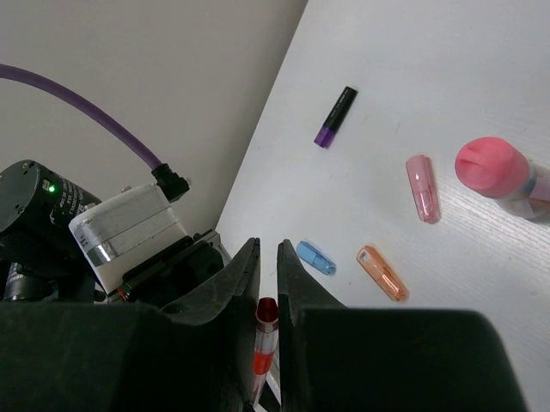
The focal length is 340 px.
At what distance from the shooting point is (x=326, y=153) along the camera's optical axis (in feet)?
1.864

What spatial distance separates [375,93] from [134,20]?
1.529 feet

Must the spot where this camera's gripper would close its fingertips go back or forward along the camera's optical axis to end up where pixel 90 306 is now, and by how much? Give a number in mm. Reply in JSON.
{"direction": "back", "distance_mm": 114}

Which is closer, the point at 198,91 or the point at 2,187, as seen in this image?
the point at 2,187

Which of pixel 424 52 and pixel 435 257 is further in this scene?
pixel 424 52

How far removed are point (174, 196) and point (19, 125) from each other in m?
0.601

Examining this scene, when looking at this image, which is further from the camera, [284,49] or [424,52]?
[284,49]

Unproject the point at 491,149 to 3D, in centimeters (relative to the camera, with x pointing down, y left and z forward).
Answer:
(-3.9, -15.1, 24.3)

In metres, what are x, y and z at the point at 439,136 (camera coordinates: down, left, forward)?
(-0.083, -0.194, 0.414)

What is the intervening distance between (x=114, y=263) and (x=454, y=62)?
1.432 feet

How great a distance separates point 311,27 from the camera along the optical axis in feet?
2.203

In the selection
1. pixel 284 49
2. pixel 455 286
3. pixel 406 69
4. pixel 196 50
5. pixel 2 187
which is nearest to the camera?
pixel 2 187

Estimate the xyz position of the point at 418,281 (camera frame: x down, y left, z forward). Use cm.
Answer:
(9.3, -16.2, 40.0)

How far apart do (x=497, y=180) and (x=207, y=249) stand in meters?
0.209

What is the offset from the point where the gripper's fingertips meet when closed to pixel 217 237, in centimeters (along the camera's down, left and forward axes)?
(0.5, 4.0, 8.8)

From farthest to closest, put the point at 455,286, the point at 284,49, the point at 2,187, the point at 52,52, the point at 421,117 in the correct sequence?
the point at 284,49, the point at 52,52, the point at 421,117, the point at 455,286, the point at 2,187

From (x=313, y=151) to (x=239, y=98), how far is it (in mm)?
280

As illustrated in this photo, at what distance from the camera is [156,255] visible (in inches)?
8.22

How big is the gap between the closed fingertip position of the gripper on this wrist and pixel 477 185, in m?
0.187

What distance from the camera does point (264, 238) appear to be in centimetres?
66.5

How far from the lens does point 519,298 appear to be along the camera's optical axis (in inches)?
12.54

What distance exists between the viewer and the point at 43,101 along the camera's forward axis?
0.602 metres

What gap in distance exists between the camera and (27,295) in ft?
0.828

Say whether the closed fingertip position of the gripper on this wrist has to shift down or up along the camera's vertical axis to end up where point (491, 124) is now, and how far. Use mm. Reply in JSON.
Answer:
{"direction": "up", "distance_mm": 107}

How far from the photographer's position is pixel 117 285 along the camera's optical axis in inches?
7.72

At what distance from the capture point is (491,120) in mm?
369

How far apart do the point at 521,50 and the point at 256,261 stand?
402 millimetres
